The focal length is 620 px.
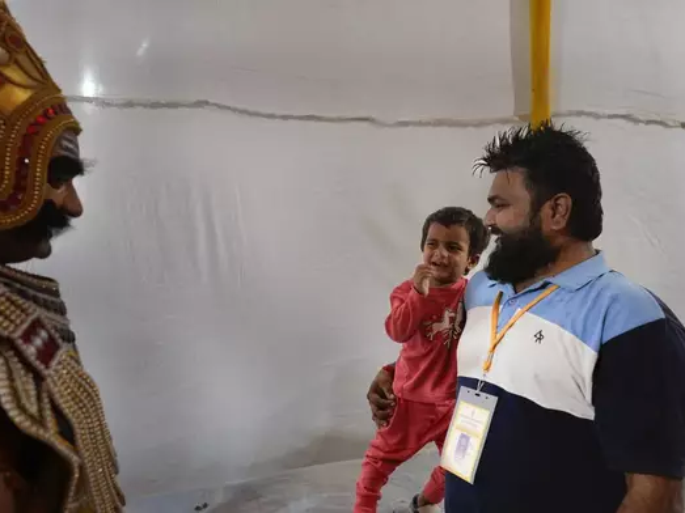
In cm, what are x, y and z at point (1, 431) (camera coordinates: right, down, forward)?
(-39, 20, 69)

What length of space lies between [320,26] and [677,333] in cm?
143

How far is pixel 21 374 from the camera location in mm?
693

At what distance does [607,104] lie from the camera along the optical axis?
88.3 inches

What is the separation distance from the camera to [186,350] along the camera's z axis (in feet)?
6.04

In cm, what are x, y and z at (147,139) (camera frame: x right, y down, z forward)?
(-57, -34, 179)

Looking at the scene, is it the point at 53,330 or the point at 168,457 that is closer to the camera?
the point at 53,330

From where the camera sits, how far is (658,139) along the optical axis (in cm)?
228

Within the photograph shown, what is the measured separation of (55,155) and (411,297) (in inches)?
36.9

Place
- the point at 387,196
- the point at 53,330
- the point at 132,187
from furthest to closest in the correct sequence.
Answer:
1. the point at 387,196
2. the point at 132,187
3. the point at 53,330

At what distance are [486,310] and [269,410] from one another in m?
0.98

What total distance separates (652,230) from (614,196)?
7.5 inches

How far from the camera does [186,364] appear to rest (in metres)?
1.84

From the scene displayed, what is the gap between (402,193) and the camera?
2.11 m

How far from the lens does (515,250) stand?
1111 millimetres

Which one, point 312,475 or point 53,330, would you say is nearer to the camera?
point 53,330

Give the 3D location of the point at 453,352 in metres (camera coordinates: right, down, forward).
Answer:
(0.29, 0.25, 1.60)

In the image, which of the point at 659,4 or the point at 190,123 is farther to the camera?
the point at 659,4

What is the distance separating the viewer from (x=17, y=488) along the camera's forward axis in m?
0.71

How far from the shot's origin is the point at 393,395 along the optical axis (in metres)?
1.61

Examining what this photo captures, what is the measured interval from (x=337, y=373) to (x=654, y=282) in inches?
47.2

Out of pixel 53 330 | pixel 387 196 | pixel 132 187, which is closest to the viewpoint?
pixel 53 330

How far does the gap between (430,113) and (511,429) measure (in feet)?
4.36
